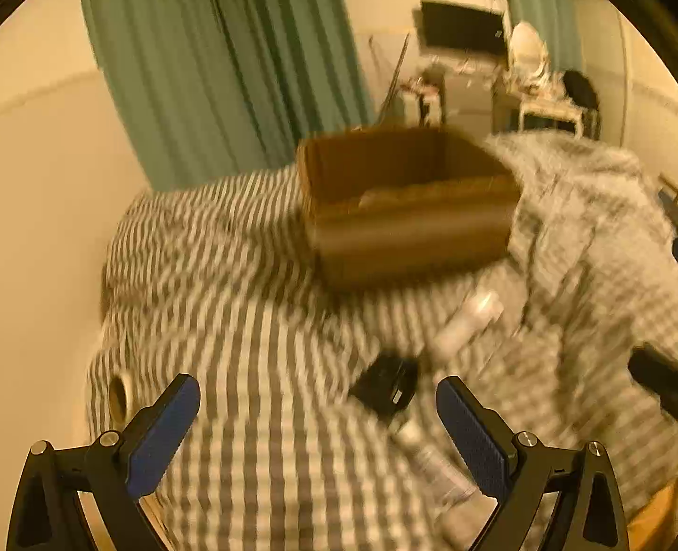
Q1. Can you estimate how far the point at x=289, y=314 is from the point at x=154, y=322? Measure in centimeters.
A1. 17.5

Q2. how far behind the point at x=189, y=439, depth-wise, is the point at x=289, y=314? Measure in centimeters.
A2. 16.4

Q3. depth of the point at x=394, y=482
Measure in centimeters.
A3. 18.2

